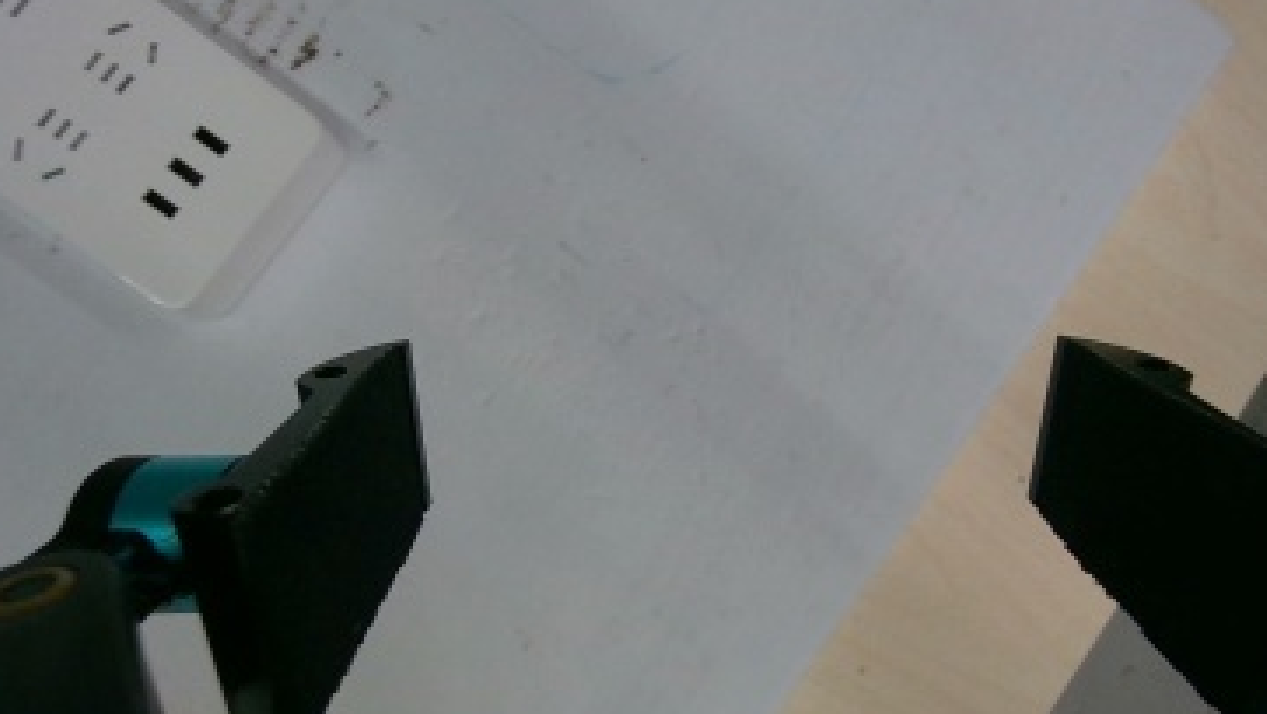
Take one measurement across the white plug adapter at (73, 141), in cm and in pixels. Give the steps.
Physical span ≈ 8.6 cm
Endpoints: (21, 215), (166, 13)
Span in pixels = √((166 - 21)² + (215 - 13)²) = 249 px
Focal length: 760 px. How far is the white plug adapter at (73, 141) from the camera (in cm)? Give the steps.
Depth = focal length · physical span / span in pixels = 760 · 8.6 / 249 = 26.2 cm
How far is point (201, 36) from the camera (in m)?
0.267
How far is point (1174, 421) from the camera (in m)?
0.079
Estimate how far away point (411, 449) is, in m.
0.100
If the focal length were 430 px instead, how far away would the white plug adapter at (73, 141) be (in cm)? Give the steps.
Depth = focal length · physical span / span in pixels = 430 · 8.6 / 249 = 14.9 cm
